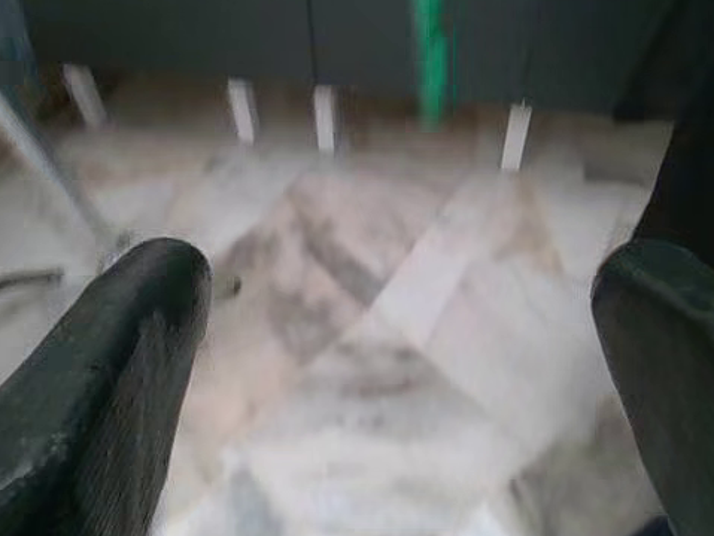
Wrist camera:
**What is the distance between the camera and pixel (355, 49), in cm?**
Close to 100.9 centimetres.

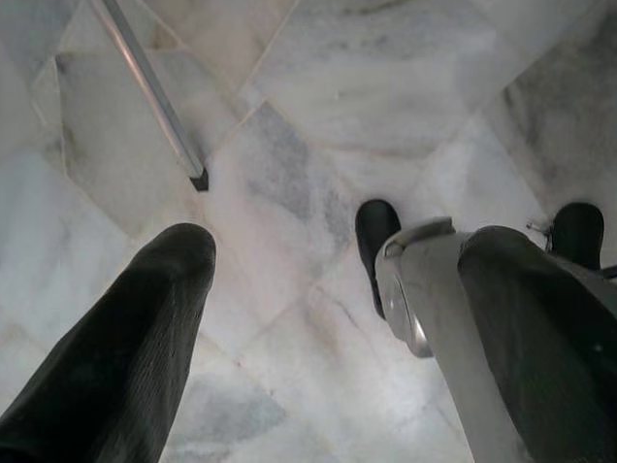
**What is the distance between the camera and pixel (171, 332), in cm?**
Close to 6.9 centimetres.

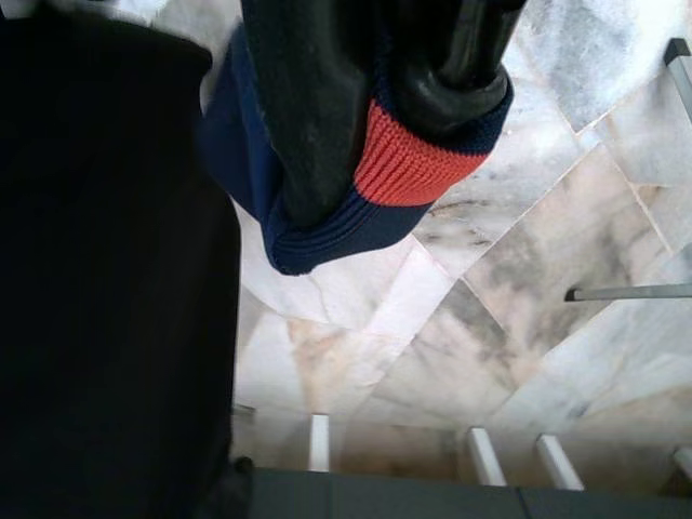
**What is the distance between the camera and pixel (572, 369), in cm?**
Close to 101.3 centimetres.

